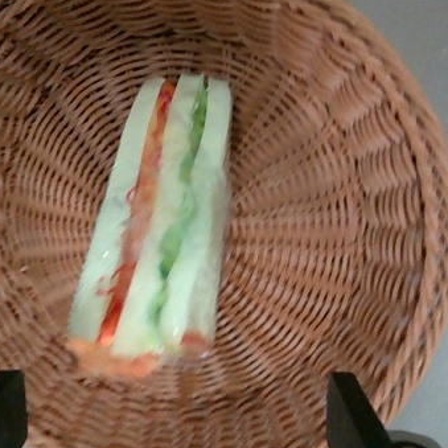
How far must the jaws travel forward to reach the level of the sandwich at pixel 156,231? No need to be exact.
around 5 cm
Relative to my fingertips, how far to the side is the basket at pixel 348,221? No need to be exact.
right 8 cm
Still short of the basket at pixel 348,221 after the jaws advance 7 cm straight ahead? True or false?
true
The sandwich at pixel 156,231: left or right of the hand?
left
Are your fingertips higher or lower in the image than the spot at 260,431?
higher
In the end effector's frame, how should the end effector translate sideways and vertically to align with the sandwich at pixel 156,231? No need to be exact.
left 1 cm / up 4 cm
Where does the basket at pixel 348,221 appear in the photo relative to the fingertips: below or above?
above
